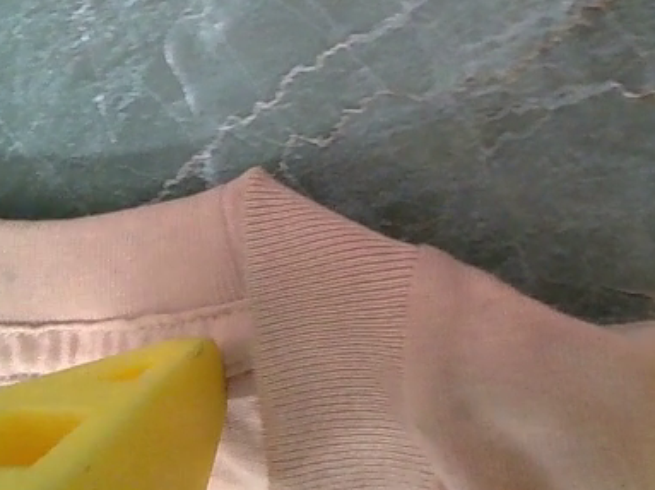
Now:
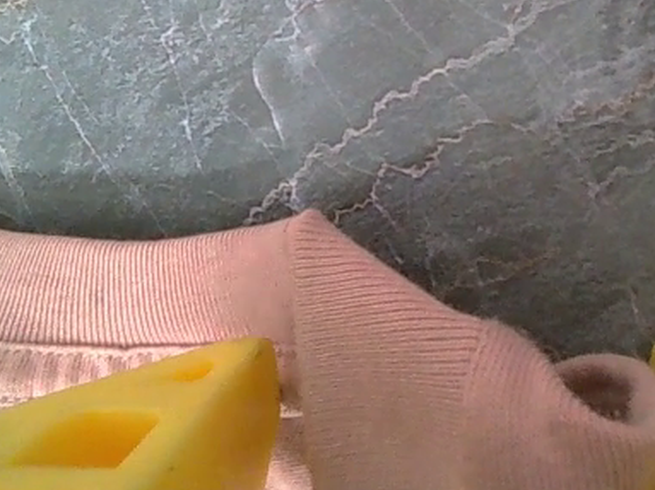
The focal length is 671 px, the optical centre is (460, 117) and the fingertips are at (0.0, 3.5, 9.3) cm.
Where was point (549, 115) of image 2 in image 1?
[443, 85]
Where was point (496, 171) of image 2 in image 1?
[396, 139]
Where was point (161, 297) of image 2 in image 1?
[77, 274]
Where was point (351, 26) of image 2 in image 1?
[260, 3]
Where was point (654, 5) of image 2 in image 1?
out of view
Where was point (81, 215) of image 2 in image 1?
out of view
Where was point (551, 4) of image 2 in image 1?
out of view
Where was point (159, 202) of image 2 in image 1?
[74, 178]
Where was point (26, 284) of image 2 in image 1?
out of view
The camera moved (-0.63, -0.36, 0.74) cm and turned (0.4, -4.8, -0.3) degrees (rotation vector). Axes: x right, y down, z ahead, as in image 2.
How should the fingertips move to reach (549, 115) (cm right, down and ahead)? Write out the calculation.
In image 1: (443, 85)
Lens distortion: small
Without the rotation = (443, 85) rotated by (-0.4, 4.8, 0.3) degrees = (499, 90)
Shift in x = 499 − 549 = -50 px
Pixels from centre = 499 − 460 = 39 px
Depth = (focal length × move right − pixels from centre × move ahead) / shift = (671 × (-0.63) − 39 × 0.74) / (-50) = (-422.73 − 28.86) / (-50) = -451.59 / (-50) = 9.0 cm
Right of the camera = (x − centre x) × depth / focal length = (549 − 460) × 9.0 / 671 = 1.2 cm
Down from the camera = (y − centre y) × depth / focal length = (115 − 117) × 9.0 / 671 = 0.0 cm
Offset = (right, down, depth) − fingertips = (1.2, 0.0, 9.0) − (0.0, 3.5, 9.3) = (1.2, -3.5, -0.3) cm
Between the fingers? no
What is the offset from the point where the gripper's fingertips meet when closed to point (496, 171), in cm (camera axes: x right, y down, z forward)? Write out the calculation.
In image 1: (396, 139)
Lens distortion: small
Without the rotation = (396, 139) rotated by (-0.4, 4.8, 0.3) degrees = (452, 143)
Shift in x = 452 − 496 = -44 px
Pixels from centre = 452 − 460 = -8 px
Depth = (focal length × move right − pixels from centre × move ahead) / shift = (671 × (-0.63) − (-8) × 0.74) / (-44) = (-422.73 − (-5.92)) / (-44) = -416.81 / (-44) = 9.5 cm
Right of the camera = (x − centre x) × depth / focal length = (496 − 460) × 9.5 / 671 = 0.5 cm
Down from the camera = (y − centre y) × depth / focal length = (171 − 117) × 9.5 / 671 = 0.8 cm
Offset = (right, down, depth) − fingertips = (0.5, 0.8, 9.5) − (0.0, 3.5, 9.3) = (0.5, -2.7, 0.2) cm
Between the fingers? no
